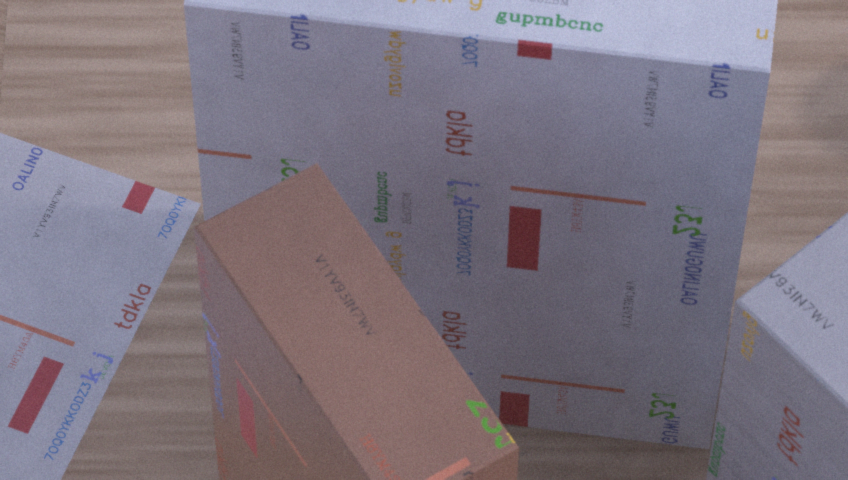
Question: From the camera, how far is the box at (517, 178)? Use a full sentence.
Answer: The distance between the lens and the box at (517, 178) is 38.2 inches.

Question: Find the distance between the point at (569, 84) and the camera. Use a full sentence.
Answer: The depth at the point at (569, 84) is 36.5 inches.

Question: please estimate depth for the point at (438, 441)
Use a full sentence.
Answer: As far as I can tell, the point at (438, 441) is 34.4 inches from the camera.

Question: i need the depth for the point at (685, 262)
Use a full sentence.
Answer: The estimated depth of the point at (685, 262) from the camera is 39.3 inches.

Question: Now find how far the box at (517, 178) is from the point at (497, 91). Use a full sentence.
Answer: The estimated distance from the box at (517, 178) to the point at (497, 91) is 1.7 inches.

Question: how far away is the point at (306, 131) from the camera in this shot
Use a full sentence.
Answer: Measured from the camera, the point at (306, 131) is 38.0 inches away.

